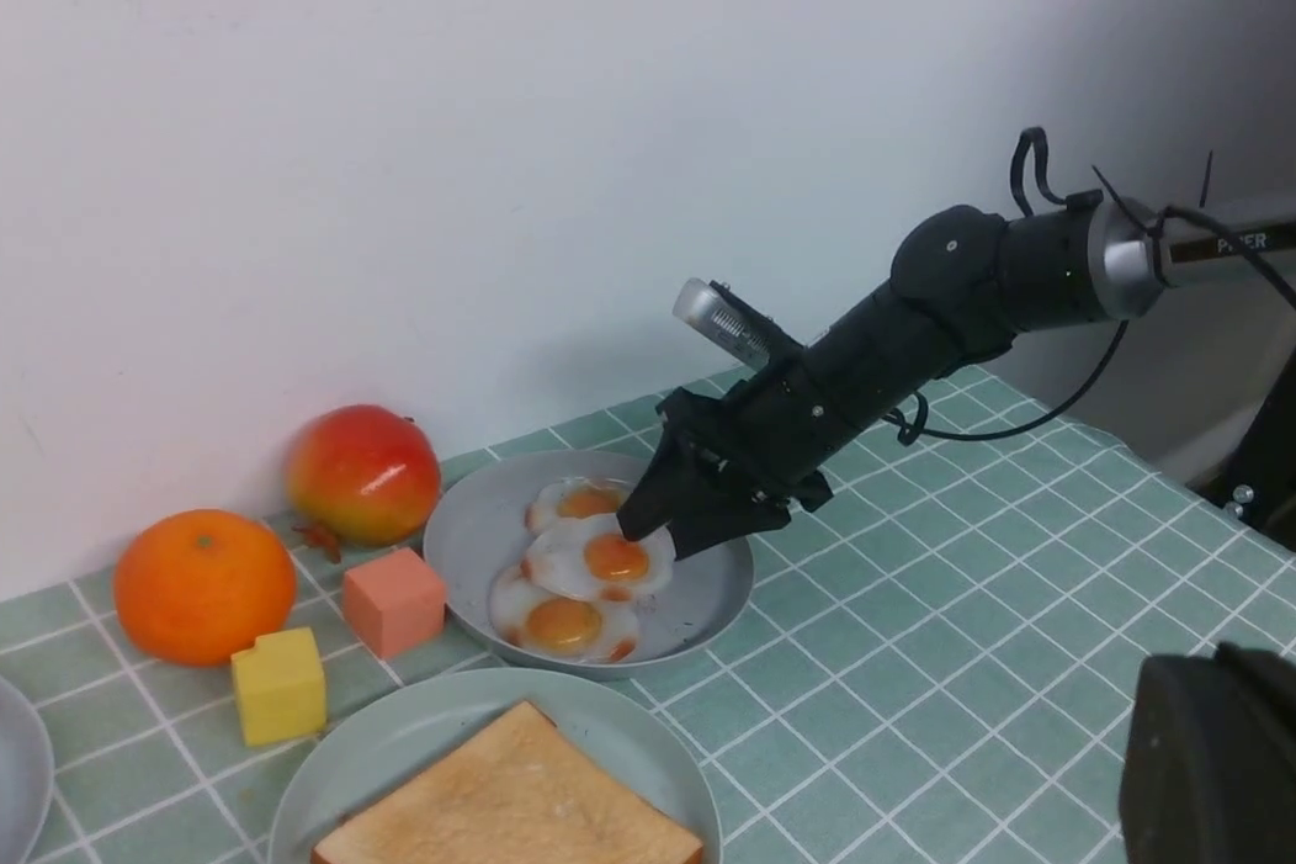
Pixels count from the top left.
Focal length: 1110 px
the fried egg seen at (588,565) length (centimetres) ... 8.4
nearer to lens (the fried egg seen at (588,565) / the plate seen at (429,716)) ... plate
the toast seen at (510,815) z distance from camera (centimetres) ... 48.3
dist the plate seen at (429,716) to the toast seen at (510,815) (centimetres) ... 7.6
